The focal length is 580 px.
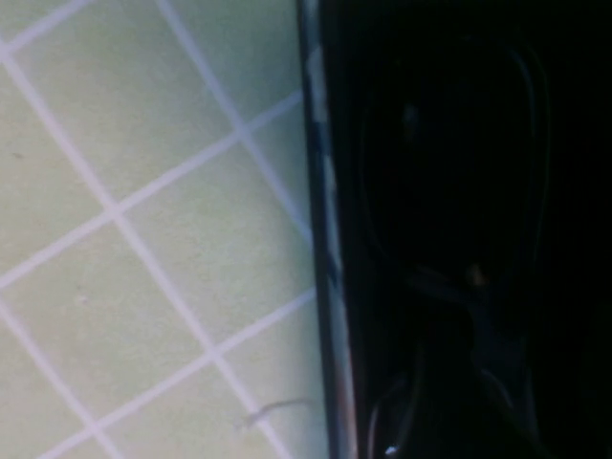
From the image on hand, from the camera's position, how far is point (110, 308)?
6.14 inches

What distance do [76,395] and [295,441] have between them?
6.3 centimetres

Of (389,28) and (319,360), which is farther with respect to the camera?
(319,360)

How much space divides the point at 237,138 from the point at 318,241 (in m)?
0.035

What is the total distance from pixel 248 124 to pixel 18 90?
5.7cm

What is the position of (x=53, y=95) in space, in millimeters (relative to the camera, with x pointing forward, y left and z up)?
(145, 62, 36)

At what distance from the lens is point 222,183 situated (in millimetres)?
152

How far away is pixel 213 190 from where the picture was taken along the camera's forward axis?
15.2 cm

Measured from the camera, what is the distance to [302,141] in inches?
5.93

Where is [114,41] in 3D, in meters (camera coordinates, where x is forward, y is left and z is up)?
(0.143, 0.047, 0.049)

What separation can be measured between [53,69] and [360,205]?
83 mm

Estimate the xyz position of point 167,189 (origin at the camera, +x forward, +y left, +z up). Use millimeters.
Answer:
(151, 35, 14)

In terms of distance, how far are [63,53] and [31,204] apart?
39mm

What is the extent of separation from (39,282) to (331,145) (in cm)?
8.4

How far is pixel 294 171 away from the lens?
15.2 cm

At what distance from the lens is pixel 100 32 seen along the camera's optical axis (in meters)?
0.143

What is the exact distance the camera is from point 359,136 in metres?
0.147

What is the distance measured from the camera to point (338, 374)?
0.161 m

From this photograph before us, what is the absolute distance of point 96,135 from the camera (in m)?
0.147
